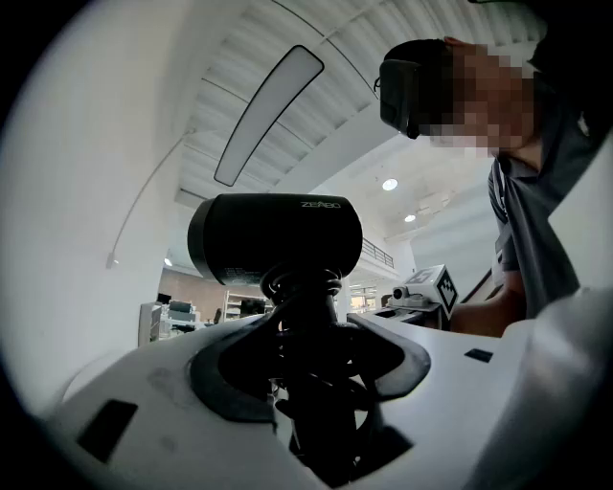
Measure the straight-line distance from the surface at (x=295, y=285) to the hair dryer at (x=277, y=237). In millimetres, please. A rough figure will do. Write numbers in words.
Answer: Thirty-seven millimetres
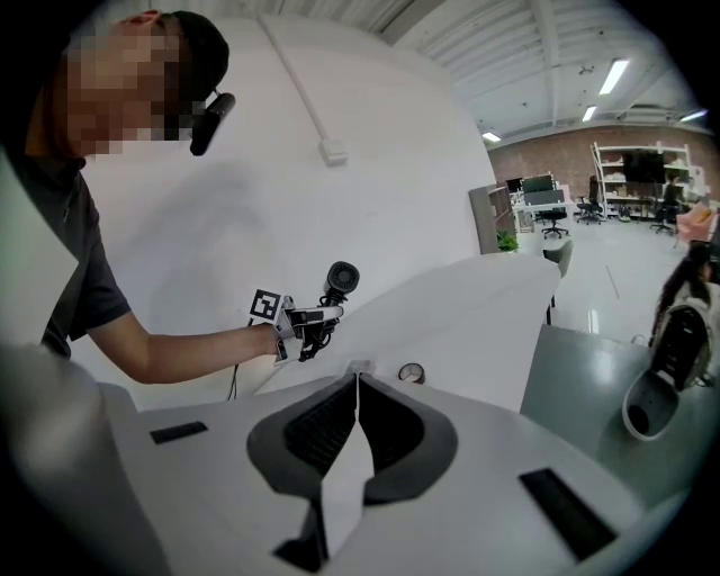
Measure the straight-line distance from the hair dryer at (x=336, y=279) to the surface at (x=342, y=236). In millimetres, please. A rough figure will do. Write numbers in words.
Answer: Two hundred eighty millimetres
